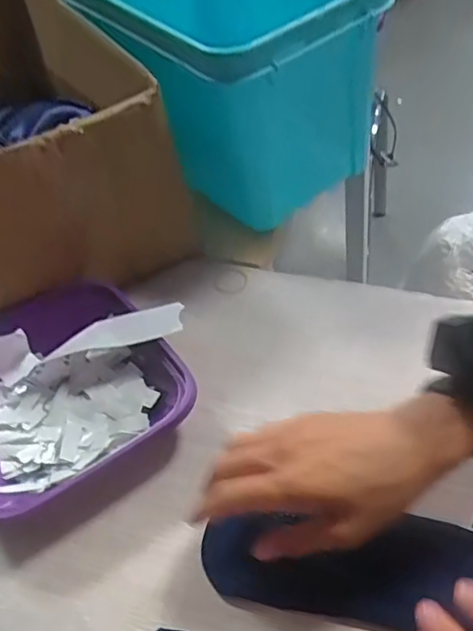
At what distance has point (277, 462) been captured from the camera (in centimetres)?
29.7

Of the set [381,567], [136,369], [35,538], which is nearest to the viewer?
[381,567]

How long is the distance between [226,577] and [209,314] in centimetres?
26.0

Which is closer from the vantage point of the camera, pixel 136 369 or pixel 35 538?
pixel 35 538

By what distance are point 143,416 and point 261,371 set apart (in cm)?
10.9

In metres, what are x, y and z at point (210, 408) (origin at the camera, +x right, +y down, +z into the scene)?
(-0.021, 0.083, 0.451)

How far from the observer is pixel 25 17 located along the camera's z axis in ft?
2.361

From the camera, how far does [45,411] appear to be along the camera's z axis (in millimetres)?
459

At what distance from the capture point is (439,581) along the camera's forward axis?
0.315 meters

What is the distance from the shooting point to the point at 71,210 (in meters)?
0.490

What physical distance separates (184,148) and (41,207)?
0.653 feet

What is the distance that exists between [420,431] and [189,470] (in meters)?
0.195

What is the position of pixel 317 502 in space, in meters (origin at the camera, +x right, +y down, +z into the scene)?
(0.044, 0.105, 0.279)

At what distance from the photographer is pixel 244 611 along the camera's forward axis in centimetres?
32.0

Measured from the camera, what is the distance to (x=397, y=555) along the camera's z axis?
1.087 feet

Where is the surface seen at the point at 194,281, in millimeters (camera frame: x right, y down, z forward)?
(-36, -21, 564)

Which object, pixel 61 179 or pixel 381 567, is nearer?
pixel 381 567

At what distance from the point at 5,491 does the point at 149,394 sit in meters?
0.128

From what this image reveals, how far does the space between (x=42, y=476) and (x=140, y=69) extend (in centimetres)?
33.0

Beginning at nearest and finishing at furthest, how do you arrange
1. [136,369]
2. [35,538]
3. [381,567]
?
[381,567] < [35,538] < [136,369]

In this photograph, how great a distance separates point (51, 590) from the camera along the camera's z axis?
35.8 centimetres

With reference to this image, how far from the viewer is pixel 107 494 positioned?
409 mm
